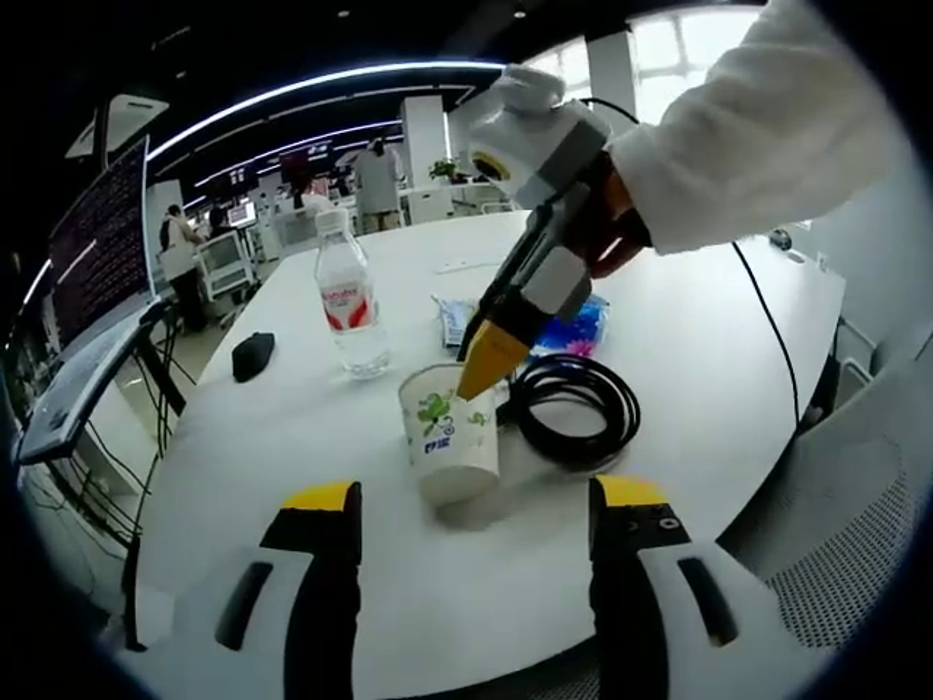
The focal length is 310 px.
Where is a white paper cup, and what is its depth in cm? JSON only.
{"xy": [448, 429], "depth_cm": 18.2}
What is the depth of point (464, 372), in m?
0.16
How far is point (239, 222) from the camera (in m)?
2.40
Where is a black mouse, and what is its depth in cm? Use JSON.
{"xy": [251, 356], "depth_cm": 33.5}
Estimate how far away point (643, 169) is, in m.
0.12
